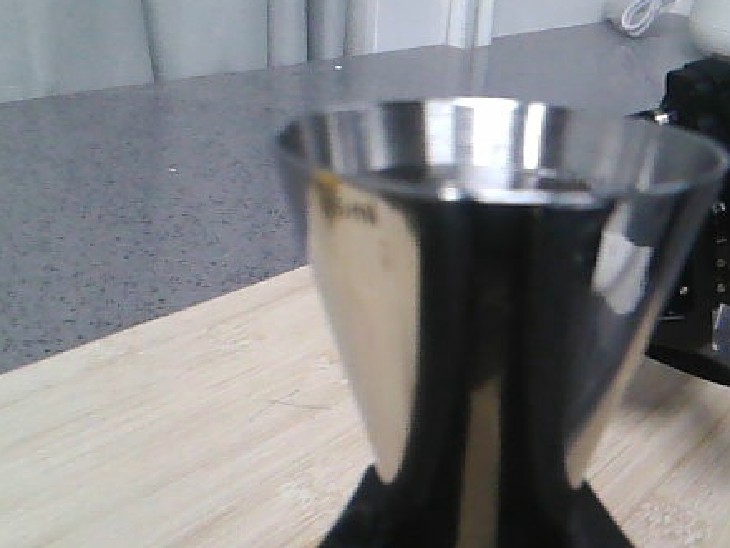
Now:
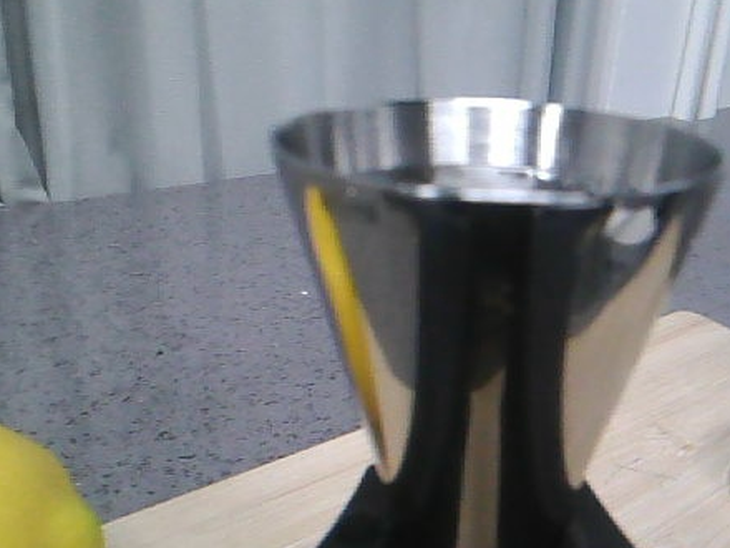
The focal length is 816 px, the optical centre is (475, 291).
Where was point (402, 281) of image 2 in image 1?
moved
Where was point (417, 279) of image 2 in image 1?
moved
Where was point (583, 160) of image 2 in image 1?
moved
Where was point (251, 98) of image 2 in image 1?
out of view
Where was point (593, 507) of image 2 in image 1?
on the gripper
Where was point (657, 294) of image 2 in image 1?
moved
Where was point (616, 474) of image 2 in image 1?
[278, 407]
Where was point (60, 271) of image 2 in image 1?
out of view
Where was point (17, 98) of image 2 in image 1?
out of view
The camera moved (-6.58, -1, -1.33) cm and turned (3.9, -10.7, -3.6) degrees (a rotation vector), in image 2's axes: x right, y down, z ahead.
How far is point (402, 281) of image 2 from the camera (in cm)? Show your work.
In image 1: it moved, so can't triangulate
Depth ≈ 7.2 cm
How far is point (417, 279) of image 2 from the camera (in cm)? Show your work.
In image 1: it moved, so can't triangulate
Depth ≈ 7.1 cm
